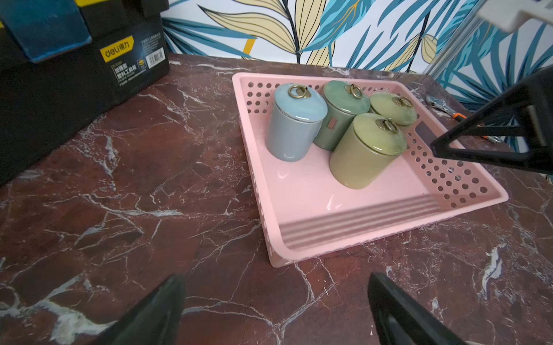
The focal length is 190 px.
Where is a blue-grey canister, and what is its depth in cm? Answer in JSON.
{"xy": [294, 125], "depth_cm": 26.2}
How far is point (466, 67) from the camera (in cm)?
63.7
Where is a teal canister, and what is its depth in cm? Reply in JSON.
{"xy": [344, 97], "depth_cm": 29.8}
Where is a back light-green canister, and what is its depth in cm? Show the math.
Position in the image: (393, 108)
Edges: (372, 94), (416, 119)
Size in the image = sqrt((416 - 372)**2 + (119 - 94)**2) = 51 px
Physical size ~ 7.8 cm
Distance from the camera = focal length * physical size / size in the image = 190 * 7.8 / 51 = 29.1 cm
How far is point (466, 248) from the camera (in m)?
0.304
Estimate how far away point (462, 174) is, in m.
0.303
